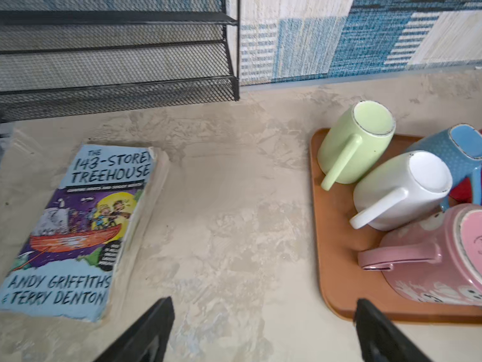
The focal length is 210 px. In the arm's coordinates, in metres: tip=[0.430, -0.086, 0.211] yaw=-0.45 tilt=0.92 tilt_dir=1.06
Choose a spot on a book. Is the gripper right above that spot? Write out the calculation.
Book: pixel (77, 231)
Where the gripper would land: (249, 284)
Error right in the picture ≈ -0.209 m
Error up in the picture ≈ 0.054 m
Picture right, in the arm's axes = (cos(yaw), sin(yaw)) = (cos(-0.45), sin(-0.45)) = (0.900, -0.435)
Picture up, in the arm's axes = (-sin(yaw), cos(yaw)) = (0.435, 0.900)
Move = error right * picture right + error up * picture up = -0.209 * (0.900, -0.435) + 0.054 * (0.435, 0.900) = (-0.165, 0.140) m
New position = tip + move = (0.430, -0.086) + (-0.165, 0.140) = (0.265, 0.054) m
Length of the move = sqrt((-0.165)^2 + 0.140^2) = 0.216 m
Lined up (within 0.02 m)? 0.216 >= 0.02, so no
